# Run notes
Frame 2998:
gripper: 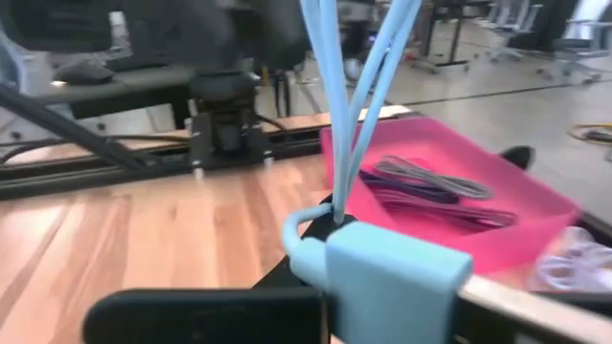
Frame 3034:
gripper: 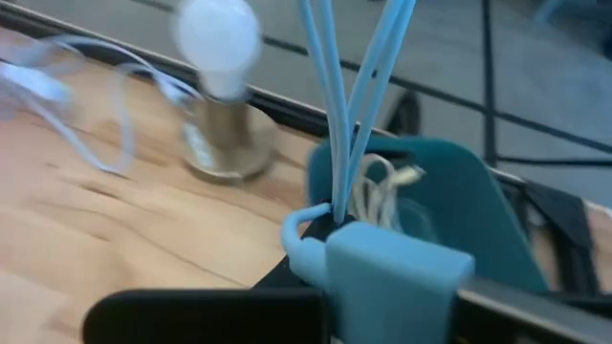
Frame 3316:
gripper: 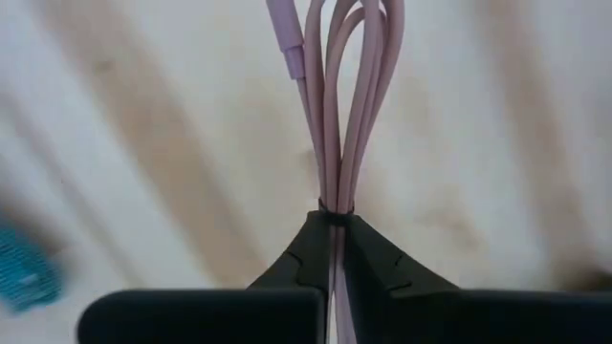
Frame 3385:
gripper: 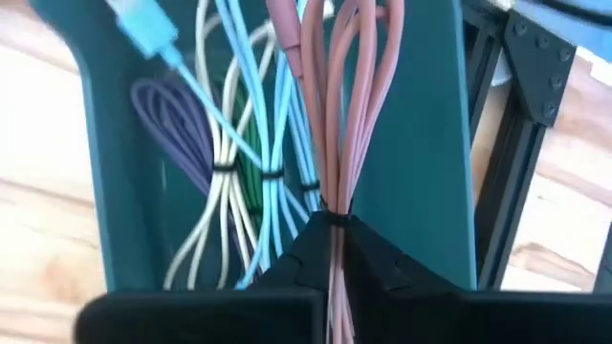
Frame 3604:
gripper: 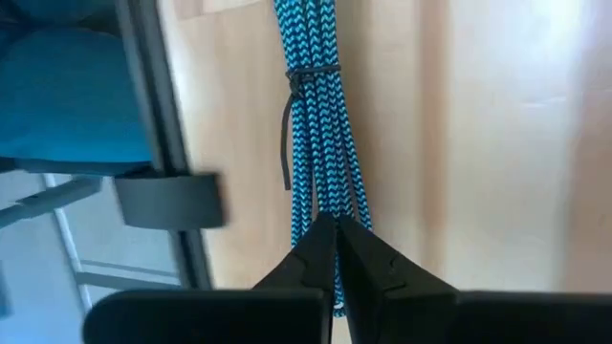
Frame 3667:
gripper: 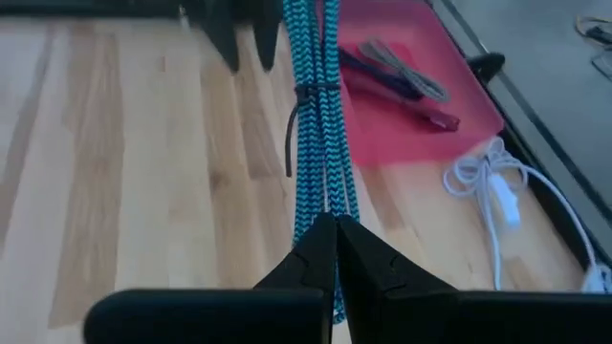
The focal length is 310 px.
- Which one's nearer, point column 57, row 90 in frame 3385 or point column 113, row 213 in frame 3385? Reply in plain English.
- Pretty sure it's point column 113, row 213 in frame 3385.
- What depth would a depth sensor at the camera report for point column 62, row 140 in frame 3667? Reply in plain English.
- Approximately 13.0 inches.
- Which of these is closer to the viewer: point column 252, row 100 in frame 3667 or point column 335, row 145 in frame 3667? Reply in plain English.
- That would be point column 335, row 145 in frame 3667.
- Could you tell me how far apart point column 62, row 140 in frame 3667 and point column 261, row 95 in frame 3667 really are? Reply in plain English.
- 9.0 inches
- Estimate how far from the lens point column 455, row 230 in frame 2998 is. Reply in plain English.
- That's 14.0 inches.
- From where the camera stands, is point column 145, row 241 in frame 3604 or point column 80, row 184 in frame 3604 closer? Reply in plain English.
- That would be point column 80, row 184 in frame 3604.
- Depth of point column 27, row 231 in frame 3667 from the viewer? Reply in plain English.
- Looks like 11.0 inches.
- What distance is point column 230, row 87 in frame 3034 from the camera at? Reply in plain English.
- Point column 230, row 87 in frame 3034 sits about 9.6 inches away.
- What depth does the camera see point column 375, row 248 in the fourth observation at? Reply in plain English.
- Approximately 3.0 inches.
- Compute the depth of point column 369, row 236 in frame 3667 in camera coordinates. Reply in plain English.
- Close to 3.4 inches.
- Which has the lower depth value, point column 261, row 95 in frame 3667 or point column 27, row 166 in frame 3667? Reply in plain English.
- Point column 27, row 166 in frame 3667, I think.
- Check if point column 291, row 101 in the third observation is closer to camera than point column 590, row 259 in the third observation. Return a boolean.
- true
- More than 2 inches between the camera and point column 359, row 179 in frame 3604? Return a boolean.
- true
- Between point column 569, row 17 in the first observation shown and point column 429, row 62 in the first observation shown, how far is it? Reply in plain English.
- About 78.8 inches apart.
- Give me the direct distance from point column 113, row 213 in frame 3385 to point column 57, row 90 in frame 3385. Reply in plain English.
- I'd say 3.2 inches.
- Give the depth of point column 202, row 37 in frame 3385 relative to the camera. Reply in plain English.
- I'd say 6.5 inches.
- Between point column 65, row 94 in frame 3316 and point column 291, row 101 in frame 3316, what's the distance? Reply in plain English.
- About 5.0 inches, straight-line.
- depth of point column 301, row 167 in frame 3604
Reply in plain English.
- Roughly 4.5 inches.
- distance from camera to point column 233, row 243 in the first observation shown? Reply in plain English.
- Maybe 13.6 inches.
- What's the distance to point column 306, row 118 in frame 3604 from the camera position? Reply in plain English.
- Maybe 4.4 inches.
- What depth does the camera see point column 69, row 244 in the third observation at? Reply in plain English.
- It's about 7.8 inches away.
